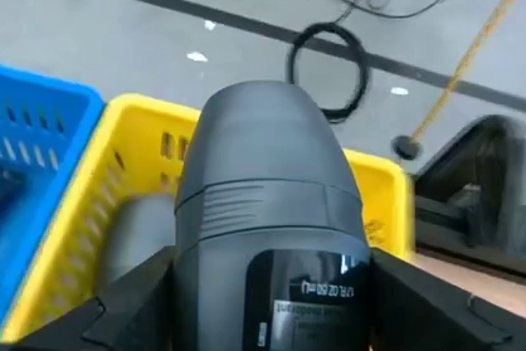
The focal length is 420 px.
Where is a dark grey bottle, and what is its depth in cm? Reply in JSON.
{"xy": [261, 215], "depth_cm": 8.4}
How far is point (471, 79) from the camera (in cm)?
156.9
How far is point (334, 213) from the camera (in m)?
0.088
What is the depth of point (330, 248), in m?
0.082
